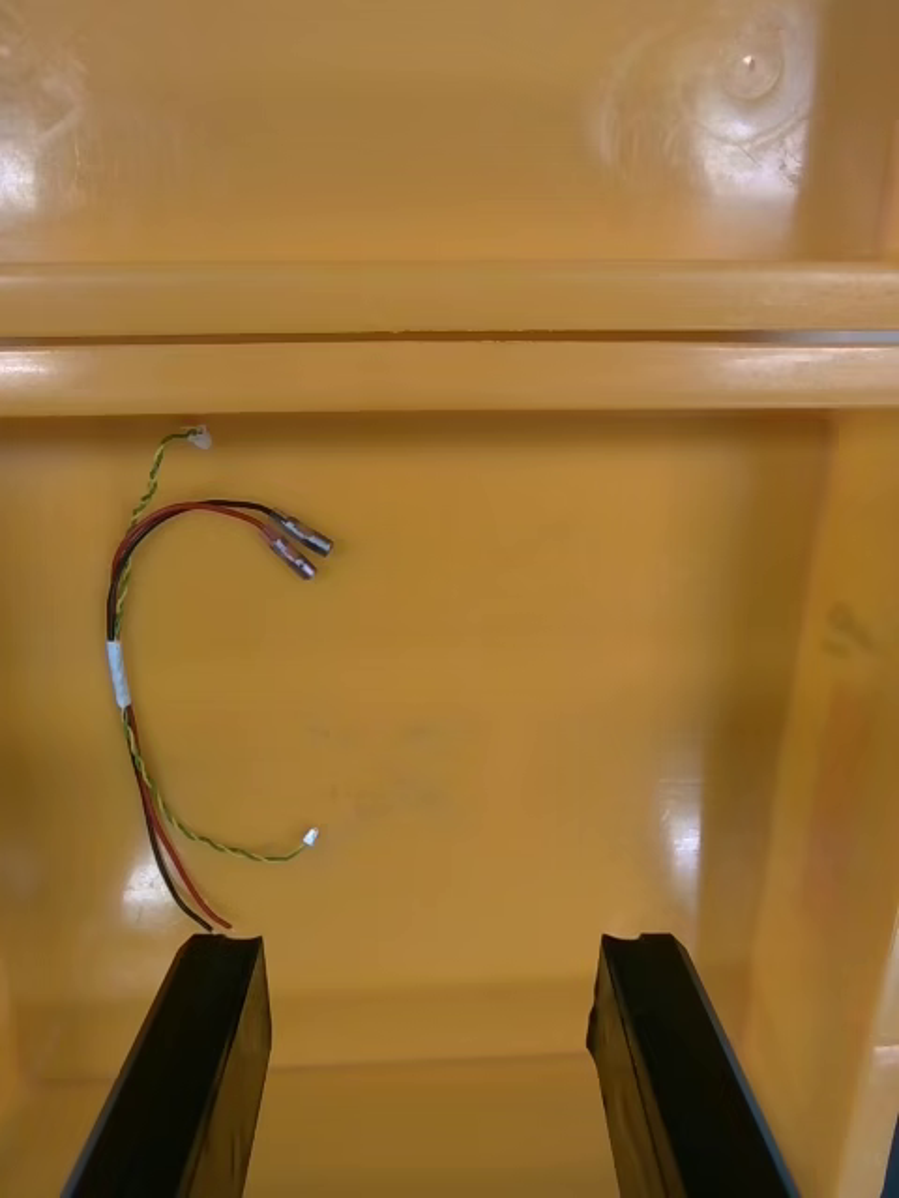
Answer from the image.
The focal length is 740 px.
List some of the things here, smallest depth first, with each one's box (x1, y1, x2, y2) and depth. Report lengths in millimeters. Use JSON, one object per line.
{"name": "yellow plastic bin", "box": [0, 0, 899, 1198], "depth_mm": 167}
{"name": "wire harness", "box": [105, 427, 333, 932], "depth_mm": 240}

